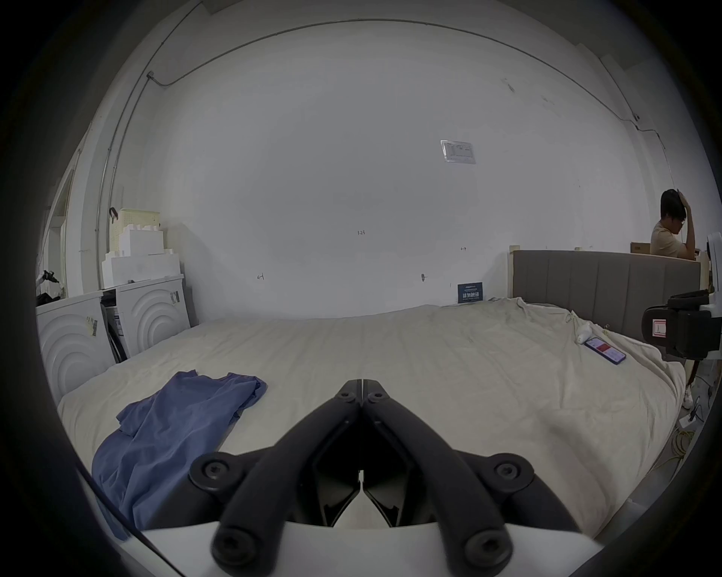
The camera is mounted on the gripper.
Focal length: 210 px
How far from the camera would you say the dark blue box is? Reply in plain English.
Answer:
I'd say 121.6 cm.
